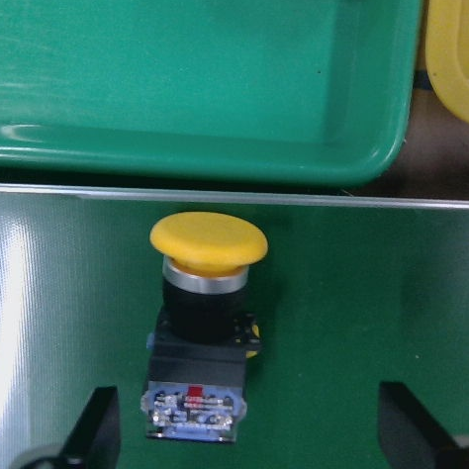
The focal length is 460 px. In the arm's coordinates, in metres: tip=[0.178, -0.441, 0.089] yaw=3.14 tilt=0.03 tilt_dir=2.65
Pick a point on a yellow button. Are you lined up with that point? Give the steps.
Yellow button: at (208, 243)
Where the gripper would land: (245, 397)
Offset right in the picture ≈ -0.011 m
Offset up in the picture ≈ 0.055 m
Picture right, in the arm's axes = (cos(yaw), sin(yaw)) = (cos(3.14), sin(3.14)) = (-1.000, 0.002)
Picture up, in the arm's axes = (-sin(yaw), cos(yaw)) = (-0.002, -1.000)
Move = offset right × picture right + offset up × picture up = -0.011 × (-1.000, 0.002) + 0.055 × (-0.002, -1.000) = (0.011, -0.055) m
New position = tip + move = (0.178, -0.441) + (0.011, -0.055) = (0.189, -0.496) m
Distance to move = √(0.011² + (-0.055)²) = 0.056 m
Lined up (within 0.02 m)? 0.056 ≥ 0.02, so no
